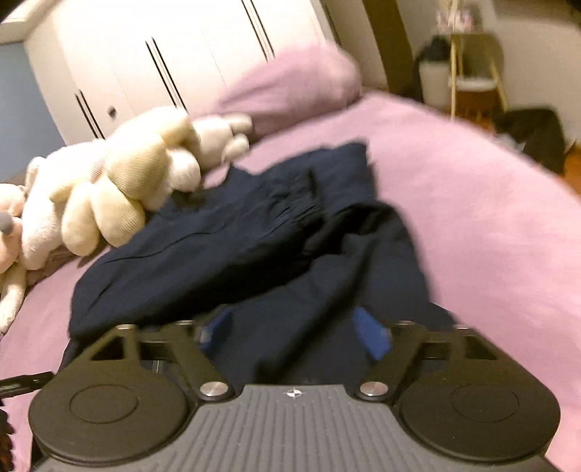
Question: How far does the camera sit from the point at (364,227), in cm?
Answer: 25.1

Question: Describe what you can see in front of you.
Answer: Your gripper is in front of a bed with a pink cover, where a dark navy garment or cloth is spread out near some pale plush toys, with white cupboard doors behind.

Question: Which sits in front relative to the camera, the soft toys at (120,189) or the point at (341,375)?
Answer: point at (341,375)

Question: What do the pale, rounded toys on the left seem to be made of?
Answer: Soft plush fabric

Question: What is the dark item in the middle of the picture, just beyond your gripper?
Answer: It is a dark navy piece of clothing or fabric laid out on the bed.

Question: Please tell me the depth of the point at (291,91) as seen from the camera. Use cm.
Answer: 66.8

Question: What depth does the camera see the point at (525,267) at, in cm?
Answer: 16.6

